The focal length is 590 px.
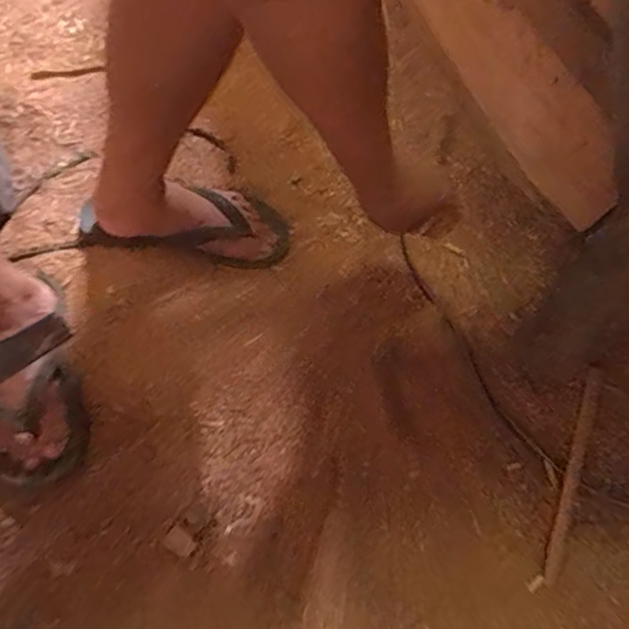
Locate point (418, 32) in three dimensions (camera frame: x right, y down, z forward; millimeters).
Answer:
(168, -456, 962)

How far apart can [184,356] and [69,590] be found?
0.272m

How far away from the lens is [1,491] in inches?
25.04

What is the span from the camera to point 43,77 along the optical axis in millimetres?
967

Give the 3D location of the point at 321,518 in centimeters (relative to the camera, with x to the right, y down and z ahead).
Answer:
(0.7, 21.1, 61.4)

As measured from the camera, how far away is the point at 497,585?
0.578 meters

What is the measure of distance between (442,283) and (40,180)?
585mm

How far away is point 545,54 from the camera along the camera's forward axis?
75.6 centimetres

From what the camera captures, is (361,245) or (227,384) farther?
(361,245)

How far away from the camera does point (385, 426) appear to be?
662mm

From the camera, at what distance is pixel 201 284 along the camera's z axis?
0.758 meters

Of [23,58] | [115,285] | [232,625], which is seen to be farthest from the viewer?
[23,58]

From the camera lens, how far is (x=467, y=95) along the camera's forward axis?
911 millimetres

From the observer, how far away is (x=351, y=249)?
0.805 meters

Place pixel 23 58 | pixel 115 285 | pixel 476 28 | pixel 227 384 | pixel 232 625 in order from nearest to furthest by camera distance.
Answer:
pixel 232 625, pixel 227 384, pixel 115 285, pixel 476 28, pixel 23 58

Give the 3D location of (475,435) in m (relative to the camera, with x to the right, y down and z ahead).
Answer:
(0.174, 0.131, 0.644)

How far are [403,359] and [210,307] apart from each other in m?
0.247

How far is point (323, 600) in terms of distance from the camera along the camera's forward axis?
0.572m

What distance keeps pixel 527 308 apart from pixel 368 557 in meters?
0.355

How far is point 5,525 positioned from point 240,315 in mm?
341

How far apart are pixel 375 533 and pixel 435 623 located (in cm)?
9.7

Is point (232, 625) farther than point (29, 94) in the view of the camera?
No
